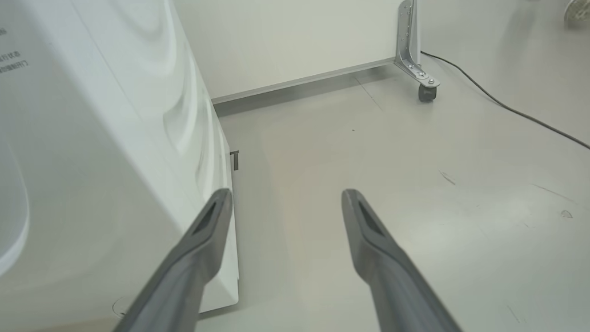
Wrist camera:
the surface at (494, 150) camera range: 607 mm
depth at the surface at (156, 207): 242 mm
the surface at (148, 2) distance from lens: 366 mm
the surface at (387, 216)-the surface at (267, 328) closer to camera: the surface at (267, 328)
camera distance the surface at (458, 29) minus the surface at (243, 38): 385 mm
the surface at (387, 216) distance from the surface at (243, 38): 565 mm
